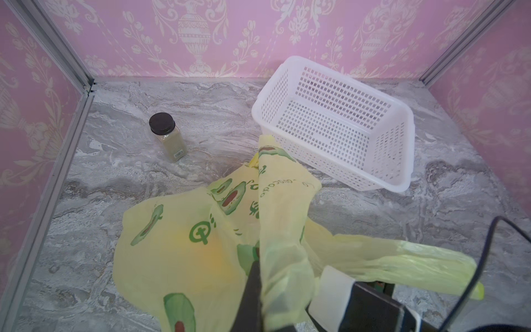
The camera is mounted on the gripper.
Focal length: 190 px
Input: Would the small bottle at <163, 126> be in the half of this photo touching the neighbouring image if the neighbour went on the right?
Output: no
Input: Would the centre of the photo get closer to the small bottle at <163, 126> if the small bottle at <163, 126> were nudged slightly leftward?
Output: no
